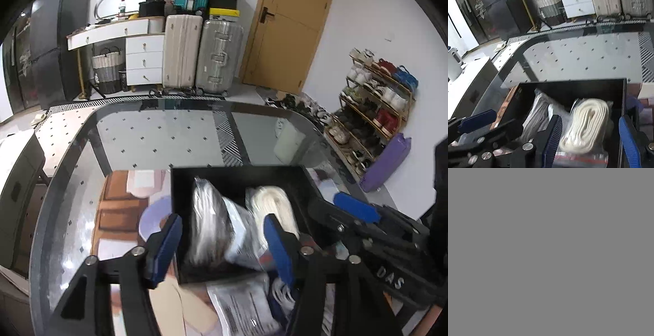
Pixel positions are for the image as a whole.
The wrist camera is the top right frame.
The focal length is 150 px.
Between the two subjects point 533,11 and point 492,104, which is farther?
point 533,11

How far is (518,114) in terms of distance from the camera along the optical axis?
0.236 m

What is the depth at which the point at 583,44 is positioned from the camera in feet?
1.435

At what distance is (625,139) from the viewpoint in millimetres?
87

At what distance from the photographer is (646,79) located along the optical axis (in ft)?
0.812

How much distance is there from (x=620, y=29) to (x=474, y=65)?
979mm

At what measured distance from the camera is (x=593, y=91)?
199 mm

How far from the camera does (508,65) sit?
0.531m

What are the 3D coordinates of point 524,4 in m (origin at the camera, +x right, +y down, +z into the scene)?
(-0.424, -1.053, 1.771)

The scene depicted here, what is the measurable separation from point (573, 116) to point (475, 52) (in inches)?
124.81

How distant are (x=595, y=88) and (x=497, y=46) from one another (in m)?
2.112

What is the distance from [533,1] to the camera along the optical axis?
1.934 meters

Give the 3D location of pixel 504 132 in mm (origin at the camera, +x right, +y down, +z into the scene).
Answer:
(-49, 47, 136)

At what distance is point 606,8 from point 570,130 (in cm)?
152.7

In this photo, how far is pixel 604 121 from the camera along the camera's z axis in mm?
175

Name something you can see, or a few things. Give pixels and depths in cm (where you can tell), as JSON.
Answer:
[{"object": "pouch", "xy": [536, 115], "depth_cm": 21.2}, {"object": "rope bag", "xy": [586, 127]}, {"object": "box", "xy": [572, 84], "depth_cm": 20.6}]

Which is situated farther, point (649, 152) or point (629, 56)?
point (629, 56)

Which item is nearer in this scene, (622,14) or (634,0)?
(634,0)
